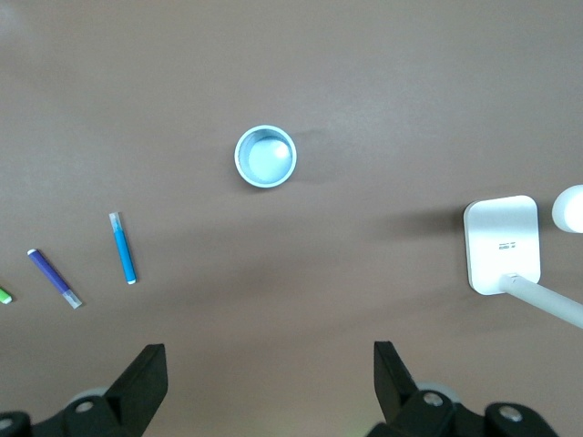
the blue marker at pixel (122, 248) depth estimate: 62.5 cm.
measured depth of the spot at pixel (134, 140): 60.8 cm.
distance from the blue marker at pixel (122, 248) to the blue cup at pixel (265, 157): 30.1 cm.
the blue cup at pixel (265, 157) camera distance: 60.4 cm.
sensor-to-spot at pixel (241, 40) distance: 58.0 cm.
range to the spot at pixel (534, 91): 58.0 cm.
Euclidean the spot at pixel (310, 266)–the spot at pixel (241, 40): 40.1 cm.
